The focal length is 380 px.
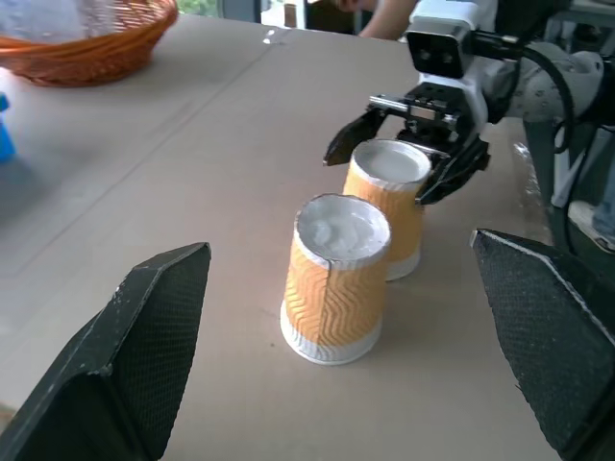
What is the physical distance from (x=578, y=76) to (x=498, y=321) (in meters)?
0.310

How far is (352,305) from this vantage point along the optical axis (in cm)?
20.5

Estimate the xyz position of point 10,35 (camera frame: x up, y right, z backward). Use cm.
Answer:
(24.4, -36.8, -46.1)

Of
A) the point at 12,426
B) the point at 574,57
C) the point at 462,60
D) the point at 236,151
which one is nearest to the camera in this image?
the point at 12,426

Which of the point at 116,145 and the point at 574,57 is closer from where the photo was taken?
the point at 574,57

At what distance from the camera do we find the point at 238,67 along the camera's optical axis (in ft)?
1.802

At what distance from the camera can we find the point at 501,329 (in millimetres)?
90

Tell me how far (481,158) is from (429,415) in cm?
17.2

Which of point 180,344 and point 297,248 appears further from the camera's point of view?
point 297,248

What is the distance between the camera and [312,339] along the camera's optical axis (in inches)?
8.87

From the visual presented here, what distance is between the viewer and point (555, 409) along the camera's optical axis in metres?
0.068

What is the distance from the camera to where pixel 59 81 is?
48.3cm

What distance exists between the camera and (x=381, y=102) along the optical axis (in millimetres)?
296

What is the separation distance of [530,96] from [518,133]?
0.450ft

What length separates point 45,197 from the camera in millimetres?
342

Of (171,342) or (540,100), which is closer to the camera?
(171,342)

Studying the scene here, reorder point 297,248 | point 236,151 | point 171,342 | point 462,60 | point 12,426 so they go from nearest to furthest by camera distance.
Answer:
point 12,426 < point 171,342 < point 297,248 < point 462,60 < point 236,151

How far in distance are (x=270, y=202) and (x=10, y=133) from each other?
0.317 metres

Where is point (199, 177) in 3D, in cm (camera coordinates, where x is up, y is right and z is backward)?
(5.3, -10.5, -36.5)

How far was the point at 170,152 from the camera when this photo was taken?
0.395 metres

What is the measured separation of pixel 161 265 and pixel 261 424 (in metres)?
0.164

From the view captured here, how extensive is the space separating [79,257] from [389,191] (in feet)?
0.785

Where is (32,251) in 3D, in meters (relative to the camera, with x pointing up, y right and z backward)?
(-0.015, -0.218, -0.295)
